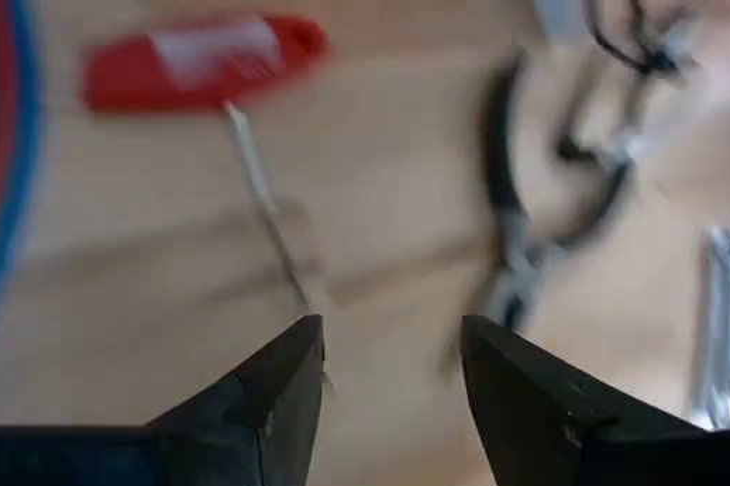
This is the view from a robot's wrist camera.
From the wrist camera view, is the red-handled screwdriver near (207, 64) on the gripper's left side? yes
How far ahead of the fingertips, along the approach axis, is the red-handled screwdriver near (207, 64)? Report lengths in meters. 0.054
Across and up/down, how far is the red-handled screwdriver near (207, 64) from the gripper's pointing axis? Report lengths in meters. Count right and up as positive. (-0.056, 0.063)
